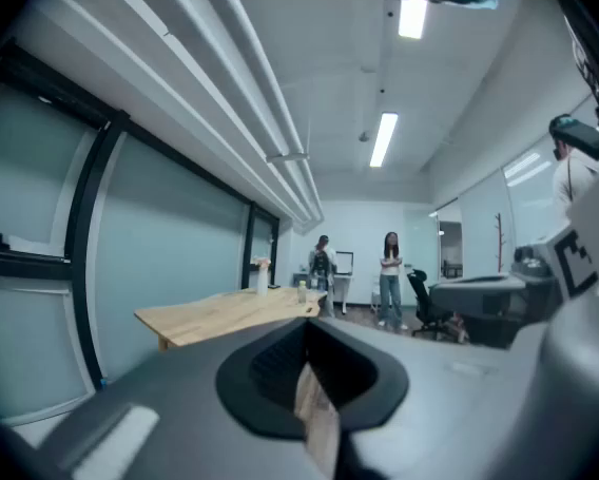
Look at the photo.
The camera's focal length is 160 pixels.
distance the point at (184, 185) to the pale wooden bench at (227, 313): 1.1 m
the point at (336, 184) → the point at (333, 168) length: 0.4 m
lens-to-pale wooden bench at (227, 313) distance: 0.8 m
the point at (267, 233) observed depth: 2.8 m
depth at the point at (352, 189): 3.9 m
